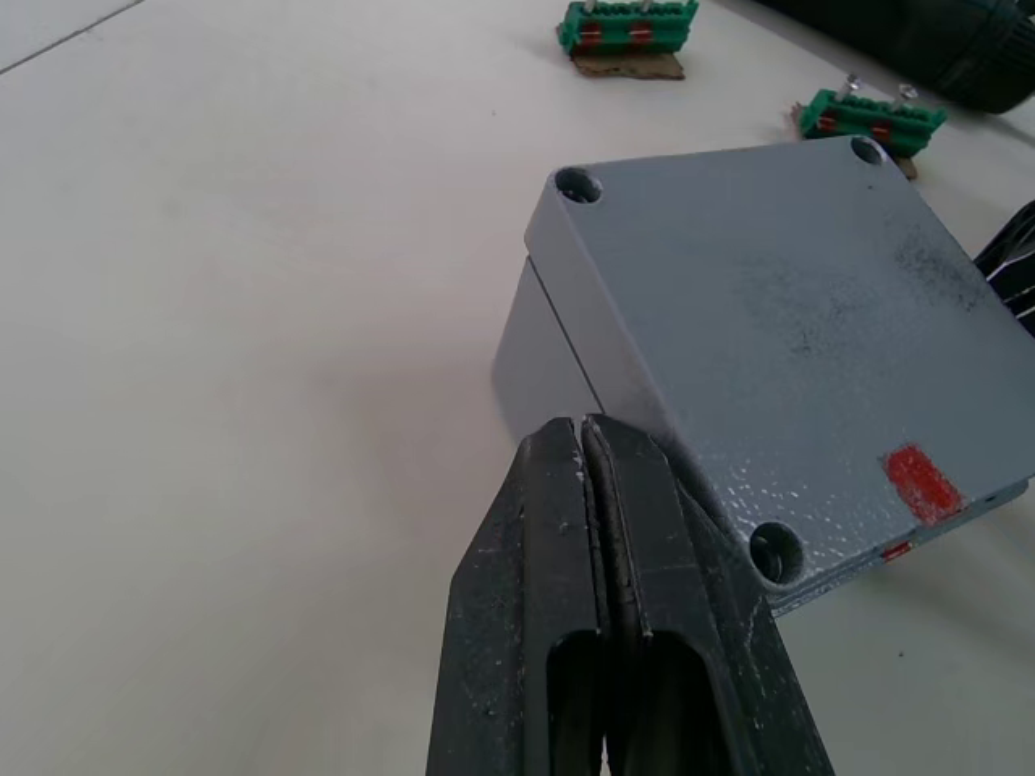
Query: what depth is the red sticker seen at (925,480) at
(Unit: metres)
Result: 0.094
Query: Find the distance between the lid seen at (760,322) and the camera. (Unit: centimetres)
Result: 10.1
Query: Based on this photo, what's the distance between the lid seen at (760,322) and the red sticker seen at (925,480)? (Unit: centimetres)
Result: 3.4
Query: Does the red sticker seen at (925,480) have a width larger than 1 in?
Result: nope
